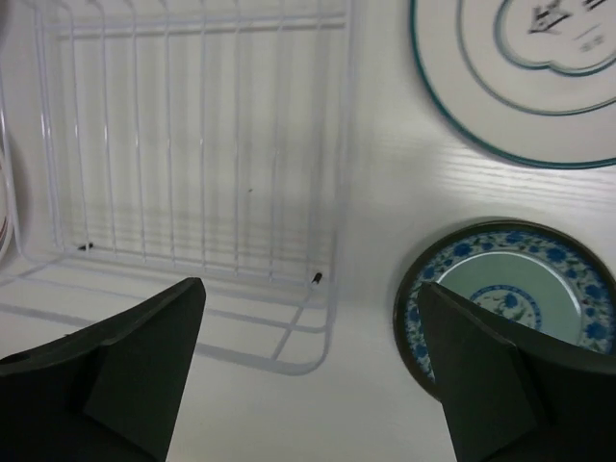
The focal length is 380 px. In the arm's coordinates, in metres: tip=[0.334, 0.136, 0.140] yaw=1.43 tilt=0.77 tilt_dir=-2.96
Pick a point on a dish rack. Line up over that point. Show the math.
Dish rack: at (193, 122)
Spot straight below the gripper: (367, 237)
Offset right in the picture ≈ -0.149 m
Offset up in the picture ≈ 0.094 m
Picture right, in the arm's axes = (cos(yaw), sin(yaw)) = (cos(1.43), sin(1.43)) = (0.140, 0.990)
Picture up, in the arm's axes = (-sin(yaw), cos(yaw)) = (-0.990, 0.140)
Move = offset right × picture right + offset up × picture up = -0.149 × (0.140, 0.990) + 0.094 × (-0.990, 0.140) = (-0.114, -0.134) m
Goal = tip + move = (0.334, 0.136) + (-0.114, -0.134) = (0.220, 0.002) m
Distance to move = √((-0.114)² + (-0.134)²) = 0.176 m
Lined up before the move (within 0.02 m)? 0.176 ≥ 0.02, so no
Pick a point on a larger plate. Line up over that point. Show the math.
Larger plate: at (521, 71)
Spot straight below the gripper: (367, 237)
Offset right in the picture ≈ 0.102 m
Offset up in the picture ≈ 0.115 m
Picture right, in the arm's axes = (cos(yaw), sin(yaw)) = (cos(1.43), sin(1.43)) = (0.140, 0.990)
Picture up, in the arm's axes = (-sin(yaw), cos(yaw)) = (-0.990, 0.140)
Move = offset right × picture right + offset up × picture up = 0.102 × (0.140, 0.990) + 0.115 × (-0.990, 0.140) = (-0.100, 0.117) m
Goal = tip + move = (0.334, 0.136) + (-0.100, 0.117) = (0.234, 0.253) m
Distance to move = √((-0.100)² + 0.117²) = 0.154 m
Lined up before the move (within 0.02 m)? 0.154 ≥ 0.02, so no
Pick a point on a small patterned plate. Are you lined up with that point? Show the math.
Small patterned plate: at (523, 269)
Spot straight below the gripper: (367, 237)
Offset right in the picture ≈ 0.111 m
Offset up in the picture ≈ -0.019 m
Picture right, in the arm's axes = (cos(yaw), sin(yaw)) = (cos(1.43), sin(1.43)) = (0.140, 0.990)
Picture up, in the arm's axes = (-sin(yaw), cos(yaw)) = (-0.990, 0.140)
Move = offset right × picture right + offset up × picture up = 0.111 × (0.140, 0.990) + (-0.019) × (-0.990, 0.140) = (0.034, 0.107) m
Goal = tip + move = (0.334, 0.136) + (0.034, 0.107) = (0.368, 0.243) m
Distance to move = √(0.034² + 0.107²) = 0.112 m
Lined up (within 0.02 m)? 0.112 ≥ 0.02, so no
